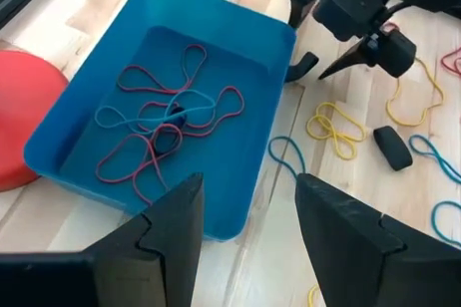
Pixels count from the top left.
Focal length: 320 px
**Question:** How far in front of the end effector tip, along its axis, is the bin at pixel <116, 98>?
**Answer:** Around 25.8 centimeters to go.

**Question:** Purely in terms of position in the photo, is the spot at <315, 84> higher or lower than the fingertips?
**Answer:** In the photo, the spot at <315, 84> appears higher than the fingertips.

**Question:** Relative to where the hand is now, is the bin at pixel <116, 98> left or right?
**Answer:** Left, I think.

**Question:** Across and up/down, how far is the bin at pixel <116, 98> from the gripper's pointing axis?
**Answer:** Shift 13.1 centimeters left and 3.4 centimeters down.

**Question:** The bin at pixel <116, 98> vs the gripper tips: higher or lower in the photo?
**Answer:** In the photo, the bin at pixel <116, 98> appears higher than the gripper tips.

